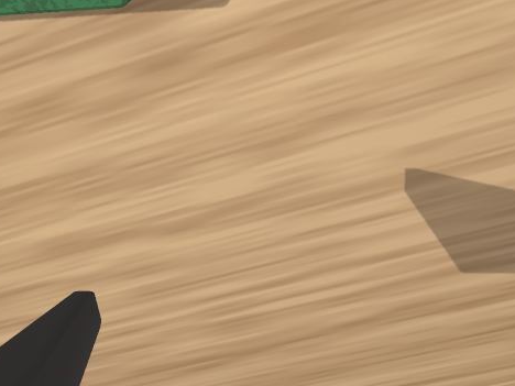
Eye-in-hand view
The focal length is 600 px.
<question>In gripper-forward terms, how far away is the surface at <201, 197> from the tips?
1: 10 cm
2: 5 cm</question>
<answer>1</answer>
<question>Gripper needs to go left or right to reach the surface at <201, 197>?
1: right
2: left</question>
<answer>2</answer>
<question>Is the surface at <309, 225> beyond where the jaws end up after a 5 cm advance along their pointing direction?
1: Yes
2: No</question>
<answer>1</answer>
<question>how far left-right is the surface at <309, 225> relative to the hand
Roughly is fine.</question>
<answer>Left by 1 cm.</answer>
